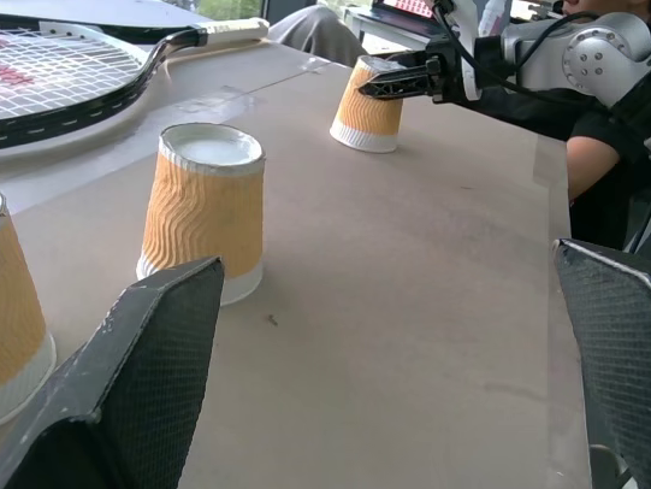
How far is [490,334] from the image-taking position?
302mm

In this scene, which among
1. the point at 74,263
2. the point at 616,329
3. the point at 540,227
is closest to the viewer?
the point at 616,329

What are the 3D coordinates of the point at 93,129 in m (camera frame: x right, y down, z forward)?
(-0.198, -0.098, 0.408)

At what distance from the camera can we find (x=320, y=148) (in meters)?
0.480

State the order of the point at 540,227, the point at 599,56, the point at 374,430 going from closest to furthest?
the point at 374,430
the point at 599,56
the point at 540,227

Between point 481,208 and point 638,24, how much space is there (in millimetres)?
192

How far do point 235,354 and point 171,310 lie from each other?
17.5cm

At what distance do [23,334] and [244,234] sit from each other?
10.9cm

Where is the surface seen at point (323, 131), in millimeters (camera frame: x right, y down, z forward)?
(-3, -123, 519)

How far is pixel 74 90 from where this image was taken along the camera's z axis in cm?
43.6

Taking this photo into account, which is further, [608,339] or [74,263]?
[74,263]

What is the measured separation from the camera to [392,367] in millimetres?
261

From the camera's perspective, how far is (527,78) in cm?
40.8

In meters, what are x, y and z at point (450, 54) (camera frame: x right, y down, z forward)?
(0.113, -0.172, 0.421)

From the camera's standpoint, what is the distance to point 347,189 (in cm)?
42.3

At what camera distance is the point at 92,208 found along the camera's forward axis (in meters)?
0.318

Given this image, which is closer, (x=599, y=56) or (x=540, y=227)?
(x=599, y=56)

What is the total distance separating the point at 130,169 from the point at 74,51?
0.235m

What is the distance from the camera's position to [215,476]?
191 mm

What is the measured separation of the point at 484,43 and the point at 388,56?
103 mm

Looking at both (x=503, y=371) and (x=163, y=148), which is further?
(x=503, y=371)

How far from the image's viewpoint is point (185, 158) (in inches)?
9.14

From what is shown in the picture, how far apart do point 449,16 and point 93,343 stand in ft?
1.409
